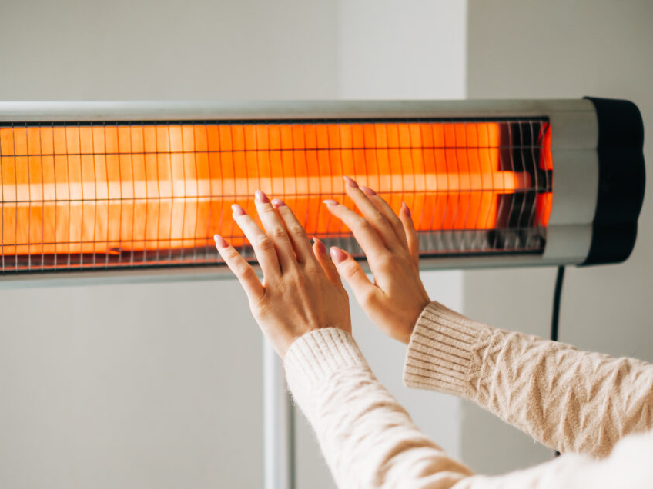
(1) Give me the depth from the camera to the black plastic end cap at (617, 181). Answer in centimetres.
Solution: 75.1 centimeters or so.
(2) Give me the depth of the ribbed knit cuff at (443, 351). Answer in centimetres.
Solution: 68.0 centimeters or so.
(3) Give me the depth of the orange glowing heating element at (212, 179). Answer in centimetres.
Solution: 70.6 centimeters or so.
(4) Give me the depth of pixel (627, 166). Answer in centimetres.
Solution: 75.0 centimeters or so.
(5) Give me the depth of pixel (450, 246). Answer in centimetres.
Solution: 76.8 centimeters or so.
